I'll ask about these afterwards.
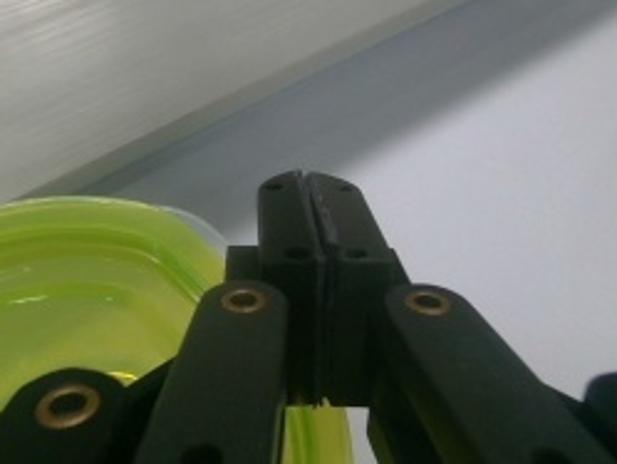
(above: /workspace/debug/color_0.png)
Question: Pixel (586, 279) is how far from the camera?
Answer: 0.194m

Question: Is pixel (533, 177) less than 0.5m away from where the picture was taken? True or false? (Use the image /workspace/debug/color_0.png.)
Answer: True

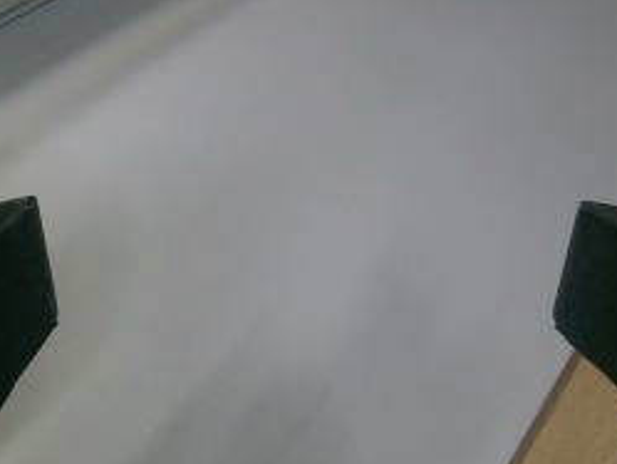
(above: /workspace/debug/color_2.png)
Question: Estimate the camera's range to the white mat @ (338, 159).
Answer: 0.190m

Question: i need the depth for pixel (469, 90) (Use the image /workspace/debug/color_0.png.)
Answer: 0.228m

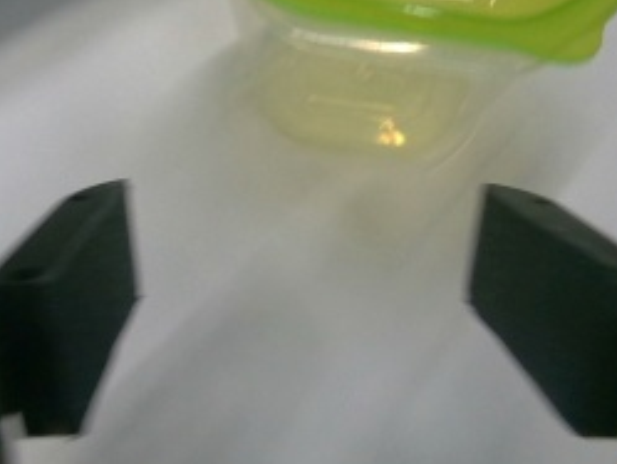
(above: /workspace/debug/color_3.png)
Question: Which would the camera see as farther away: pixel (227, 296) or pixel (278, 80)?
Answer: Pixel (278, 80)

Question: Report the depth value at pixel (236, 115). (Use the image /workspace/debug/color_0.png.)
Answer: 0.201m

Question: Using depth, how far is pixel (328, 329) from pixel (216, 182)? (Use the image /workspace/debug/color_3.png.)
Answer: 0.053m

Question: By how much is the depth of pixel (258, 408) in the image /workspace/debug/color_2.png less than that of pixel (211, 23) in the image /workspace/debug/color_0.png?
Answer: 0.063m

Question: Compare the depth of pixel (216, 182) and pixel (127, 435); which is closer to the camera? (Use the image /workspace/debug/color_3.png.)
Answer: Pixel (127, 435)

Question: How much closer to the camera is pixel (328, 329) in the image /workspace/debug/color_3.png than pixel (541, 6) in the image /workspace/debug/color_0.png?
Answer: 0.124m

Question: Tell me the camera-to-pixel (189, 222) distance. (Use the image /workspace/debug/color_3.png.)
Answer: 0.147m

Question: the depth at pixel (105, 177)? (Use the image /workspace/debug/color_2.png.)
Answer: 0.180m

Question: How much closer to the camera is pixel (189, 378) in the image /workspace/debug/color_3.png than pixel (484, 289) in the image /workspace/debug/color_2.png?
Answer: 0.036m

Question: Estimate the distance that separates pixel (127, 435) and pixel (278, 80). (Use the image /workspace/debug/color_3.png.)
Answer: 0.115m

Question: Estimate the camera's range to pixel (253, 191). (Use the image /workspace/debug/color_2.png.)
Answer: 0.180m

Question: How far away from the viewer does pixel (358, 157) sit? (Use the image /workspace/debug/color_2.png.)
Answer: 0.192m

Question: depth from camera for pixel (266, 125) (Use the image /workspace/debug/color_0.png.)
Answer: 0.201m

